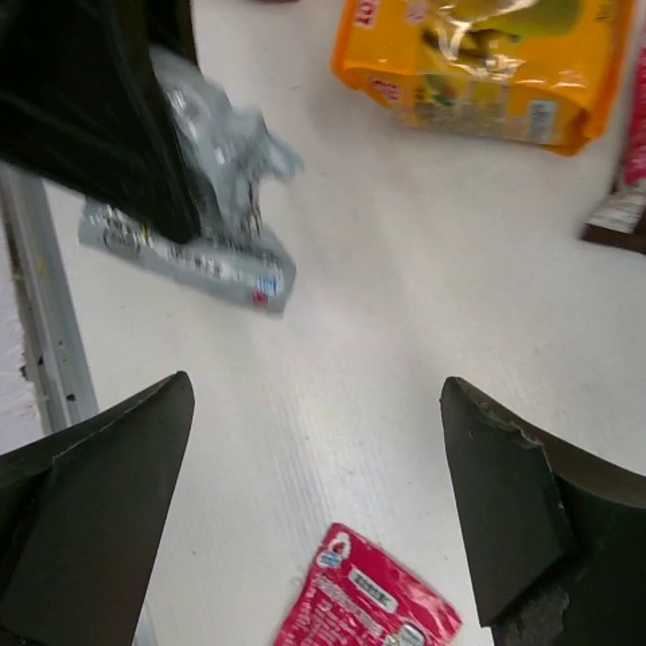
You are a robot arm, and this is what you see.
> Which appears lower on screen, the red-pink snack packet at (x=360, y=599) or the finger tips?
The red-pink snack packet at (x=360, y=599).
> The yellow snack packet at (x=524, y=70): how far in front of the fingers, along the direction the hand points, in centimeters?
17.8 cm.
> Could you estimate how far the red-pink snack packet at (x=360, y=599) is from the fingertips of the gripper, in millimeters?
201 mm.
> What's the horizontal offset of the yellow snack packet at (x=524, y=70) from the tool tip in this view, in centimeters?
Right 9.6 cm.
